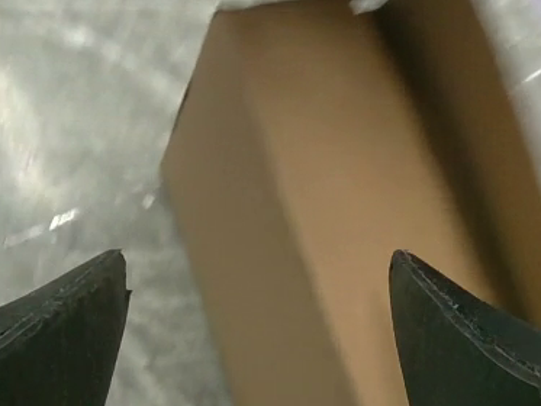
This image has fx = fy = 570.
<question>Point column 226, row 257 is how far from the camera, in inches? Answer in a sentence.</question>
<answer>Point column 226, row 257 lies at roughly 11.0 inches from the camera.</answer>
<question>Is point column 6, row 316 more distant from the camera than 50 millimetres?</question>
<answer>yes</answer>
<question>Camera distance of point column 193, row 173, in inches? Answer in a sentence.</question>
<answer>In camera coordinates, point column 193, row 173 has a depth of 11.6 inches.</answer>
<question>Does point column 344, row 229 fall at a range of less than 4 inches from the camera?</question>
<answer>no</answer>
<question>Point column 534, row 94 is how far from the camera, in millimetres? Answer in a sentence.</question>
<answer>The estimated depth of point column 534, row 94 from the camera is 535 millimetres.</answer>
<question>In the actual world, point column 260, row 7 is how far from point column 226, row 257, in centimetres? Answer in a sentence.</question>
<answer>The distance separating point column 260, row 7 and point column 226, row 257 is roughly 12.2 centimetres.</answer>
